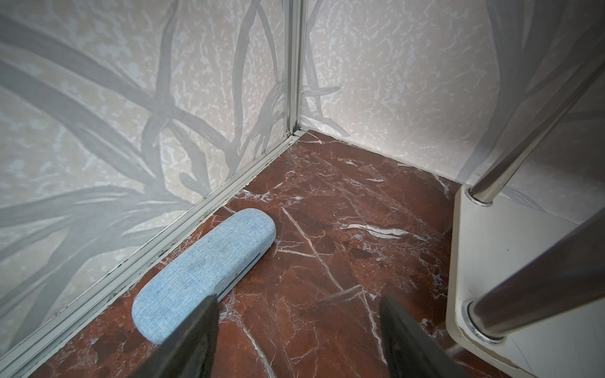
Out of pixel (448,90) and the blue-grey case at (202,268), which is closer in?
the blue-grey case at (202,268)
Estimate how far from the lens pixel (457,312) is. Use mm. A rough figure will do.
175mm
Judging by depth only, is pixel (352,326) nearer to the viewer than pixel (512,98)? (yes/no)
yes
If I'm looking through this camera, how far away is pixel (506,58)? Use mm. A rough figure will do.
313mm
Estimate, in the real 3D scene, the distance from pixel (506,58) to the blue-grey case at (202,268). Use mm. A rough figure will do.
487mm
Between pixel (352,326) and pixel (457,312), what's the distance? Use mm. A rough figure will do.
97mm
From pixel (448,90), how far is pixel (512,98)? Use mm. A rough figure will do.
88mm
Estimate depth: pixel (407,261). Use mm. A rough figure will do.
278mm
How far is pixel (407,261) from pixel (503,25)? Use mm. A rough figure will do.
336mm
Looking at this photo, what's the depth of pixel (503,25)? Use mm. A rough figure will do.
298mm
